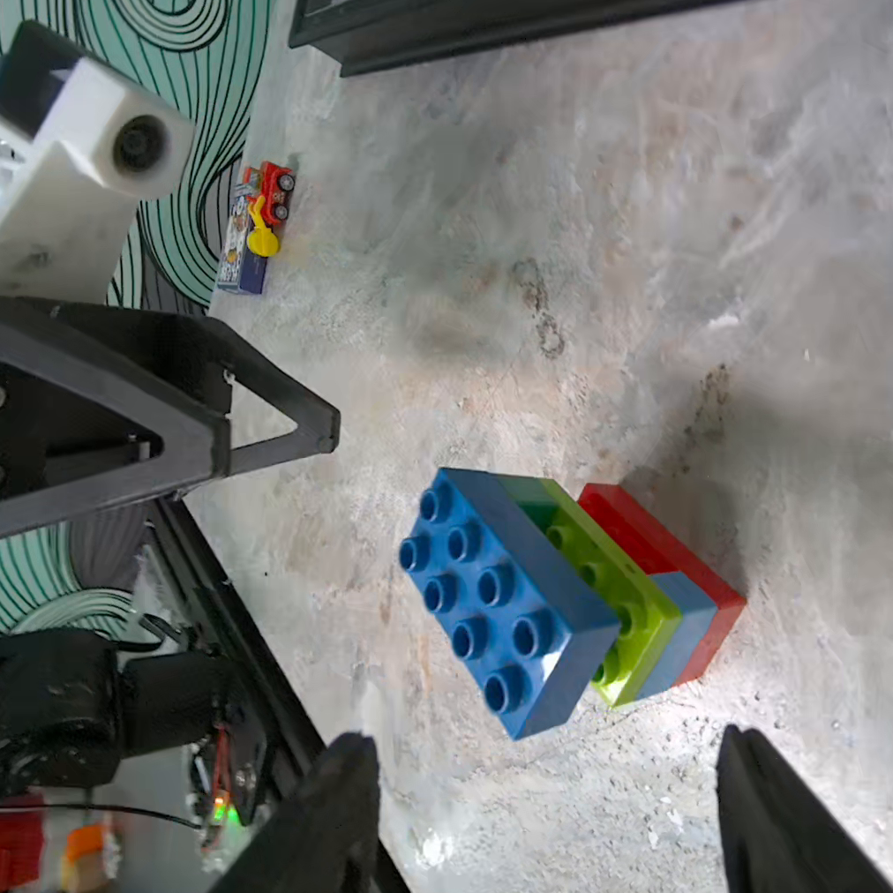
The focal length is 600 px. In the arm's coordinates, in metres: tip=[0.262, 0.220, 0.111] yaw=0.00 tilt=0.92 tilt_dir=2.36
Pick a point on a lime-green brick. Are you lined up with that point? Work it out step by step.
Lime-green brick: at (645, 611)
Spot straight below the gripper: (789, 654)
Offset right in the picture ≈ -0.020 m
Offset up in the picture ≈ 0.014 m
Picture right, in the arm's axes = (cos(yaw), sin(yaw)) = (cos(0.00), sin(0.00)) = (1.000, 0.000)
Picture up, in the arm's axes = (-sin(yaw), cos(yaw)) = (0.000, 1.000)
Move = offset right * picture right + offset up * picture up = -0.020 * (1.000, 0.000) + 0.014 * (0.000, 1.000) = (-0.020, 0.014) m
Target = tip + move = (0.262, 0.220) + (-0.020, 0.014) = (0.242, 0.234) m
Distance to move = sqrt((-0.020)^2 + 0.014^2) = 0.024 m
Lined up (within 0.02 m)? 0.024 >= 0.02, so no
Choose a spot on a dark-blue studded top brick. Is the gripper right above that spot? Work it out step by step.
Dark-blue studded top brick: at (528, 622)
Spot straight below the gripper: (789, 654)
Offset right in the picture ≈ -0.027 m
Offset up in the picture ≈ 0.014 m
Picture right, in the arm's axes = (cos(yaw), sin(yaw)) = (cos(0.00), sin(0.00)) = (1.000, 0.000)
Picture up, in the arm's axes = (-sin(yaw), cos(yaw)) = (0.000, 1.000)
Move = offset right * picture right + offset up * picture up = -0.027 * (1.000, 0.000) + 0.014 * (0.000, 1.000) = (-0.027, 0.014) m
Target = tip + move = (0.262, 0.220) + (-0.027, 0.014) = (0.235, 0.234) m
Distance to move = sqrt((-0.027)^2 + 0.014^2) = 0.030 m
Lined up (within 0.02 m)? 0.030 >= 0.02, so no
